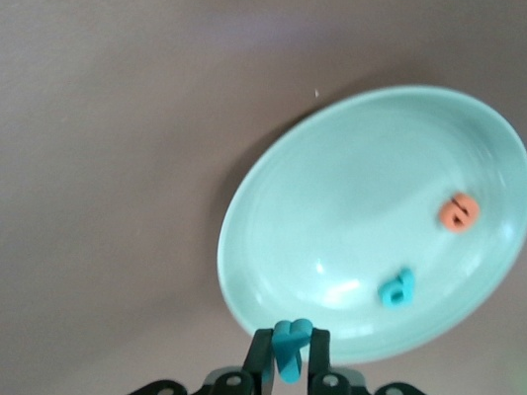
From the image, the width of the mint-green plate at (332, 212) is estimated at 0.194 metres.
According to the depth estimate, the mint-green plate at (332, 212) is 0.236 metres from the camera.
